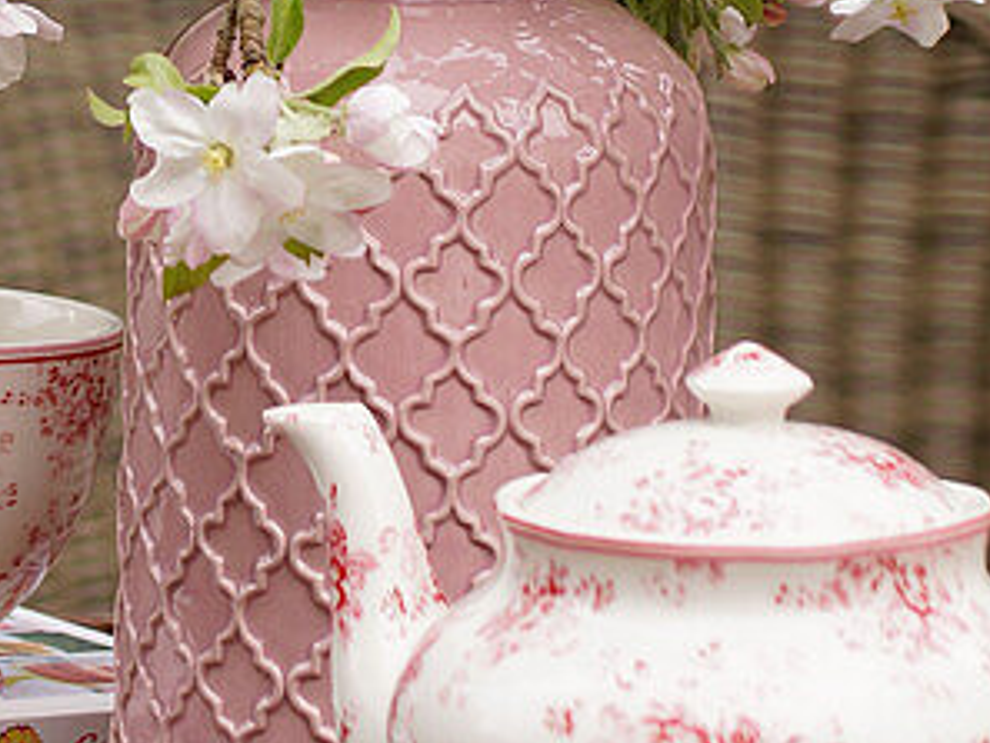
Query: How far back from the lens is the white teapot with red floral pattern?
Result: Roughly 1.29 meters
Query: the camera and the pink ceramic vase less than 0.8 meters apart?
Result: No
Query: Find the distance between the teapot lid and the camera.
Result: Roughly 1.33 meters
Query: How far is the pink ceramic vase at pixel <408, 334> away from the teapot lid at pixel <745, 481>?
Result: Roughly 0.12 meters
